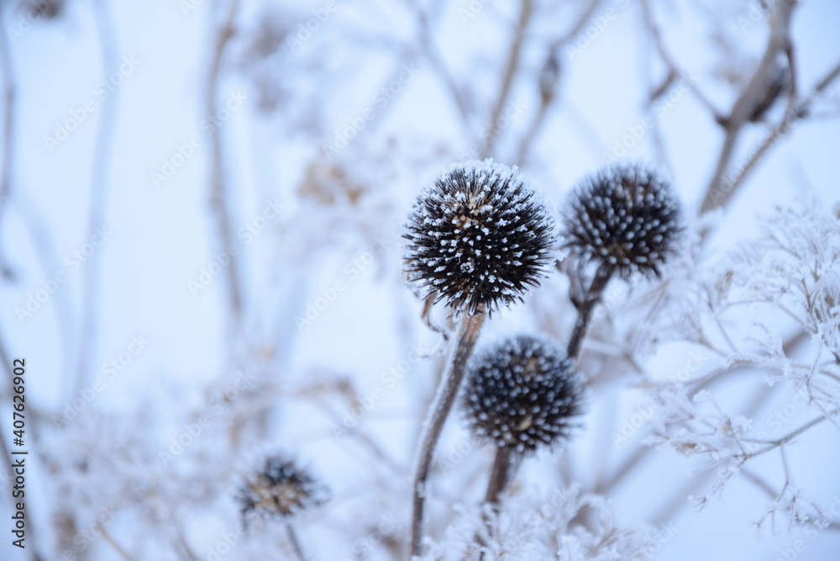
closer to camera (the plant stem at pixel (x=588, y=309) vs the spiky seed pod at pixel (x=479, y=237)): The spiky seed pod.
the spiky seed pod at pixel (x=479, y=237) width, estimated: 3.0 centimeters.
